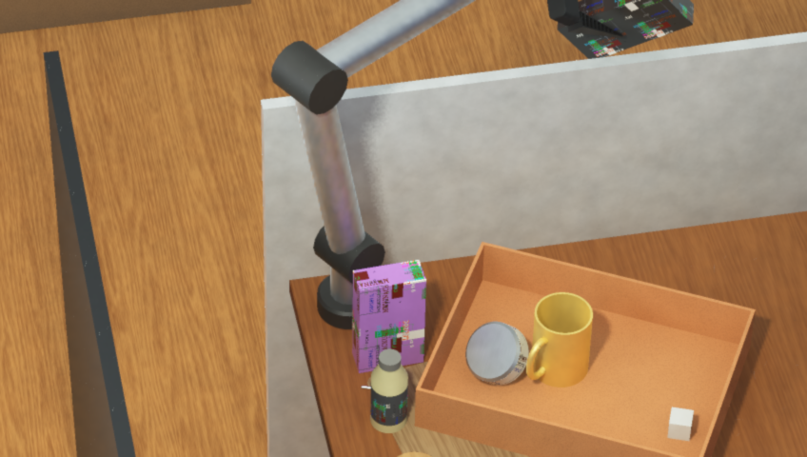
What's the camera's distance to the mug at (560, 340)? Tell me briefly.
Looks like 4.39m.
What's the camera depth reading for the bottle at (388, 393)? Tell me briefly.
It's 4.33m away.
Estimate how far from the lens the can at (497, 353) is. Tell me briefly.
I'd estimate 4.42m.
